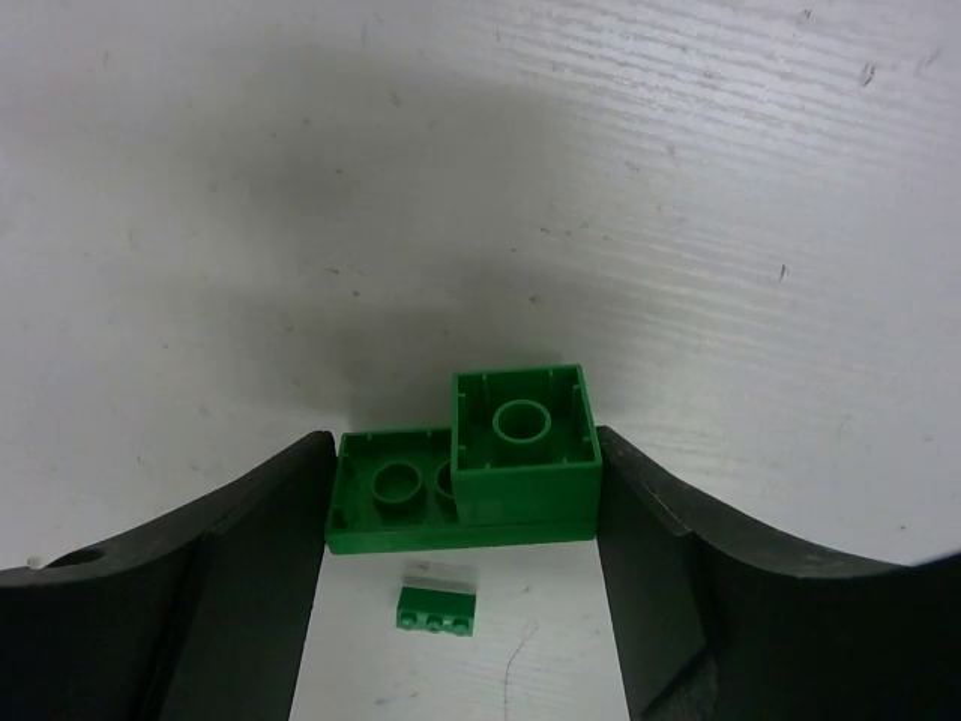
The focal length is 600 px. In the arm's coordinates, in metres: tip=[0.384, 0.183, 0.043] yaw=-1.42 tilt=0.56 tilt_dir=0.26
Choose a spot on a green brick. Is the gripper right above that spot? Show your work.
Green brick: at (526, 449)
Spot straight below the gripper: (462, 441)
Gap right in the image ≈ 0.015 m
Gap up in the image ≈ 0.008 m
Image right, in the arm's axes = (cos(yaw), sin(yaw)) = (cos(-1.42), sin(-1.42)) = (0.150, -0.989)
Image up, in the arm's axes = (-sin(yaw), cos(yaw)) = (0.989, 0.150)
Move = gap right × image right + gap up × image up = 0.015 × (0.150, -0.989) + 0.008 × (0.989, 0.150) = (0.010, -0.014) m
New position = tip + move = (0.384, 0.183) + (0.010, -0.014) = (0.394, 0.169) m
Length of the move = √(0.010² + (-0.014)²) = 0.017 m
Lined up (within 0.02 m)? 0.017 < 0.02, so yes
